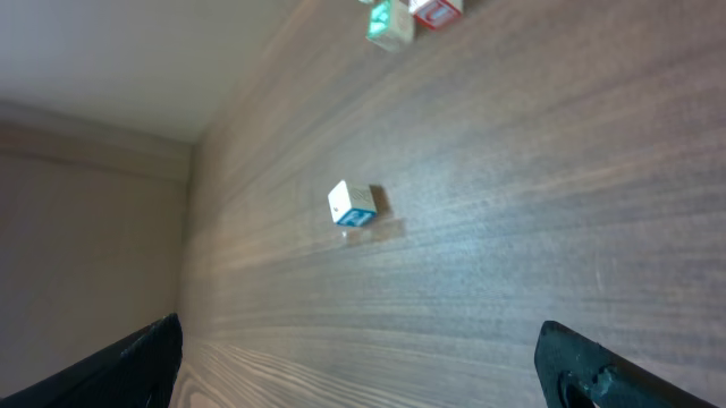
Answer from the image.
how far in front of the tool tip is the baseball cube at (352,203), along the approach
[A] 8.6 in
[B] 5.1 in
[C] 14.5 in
[A]
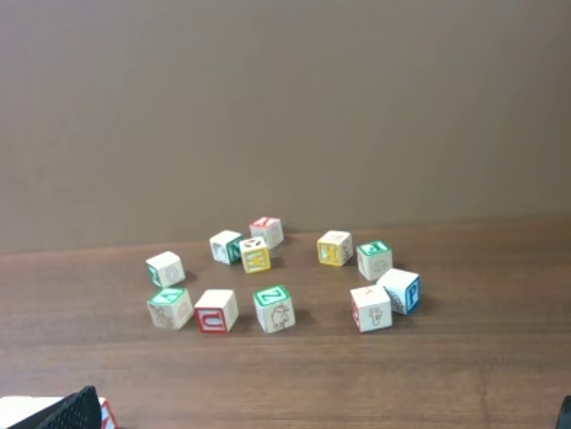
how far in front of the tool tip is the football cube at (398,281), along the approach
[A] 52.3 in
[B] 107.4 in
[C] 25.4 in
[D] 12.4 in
[D]
